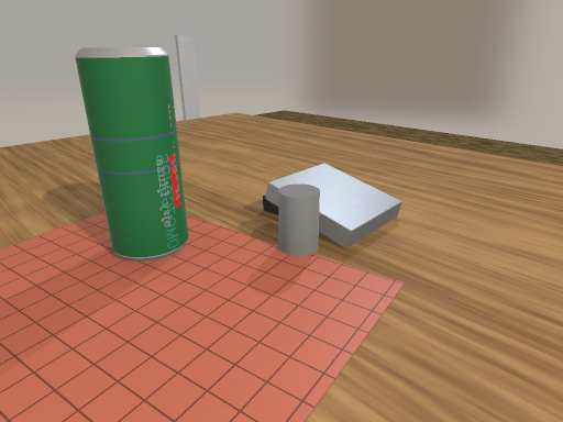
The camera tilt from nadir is 67 deg.
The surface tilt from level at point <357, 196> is 13 deg.
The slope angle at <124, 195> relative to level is 90 deg.
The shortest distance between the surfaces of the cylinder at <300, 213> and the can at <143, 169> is 0.066 m.
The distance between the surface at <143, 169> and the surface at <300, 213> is 0.102 m.
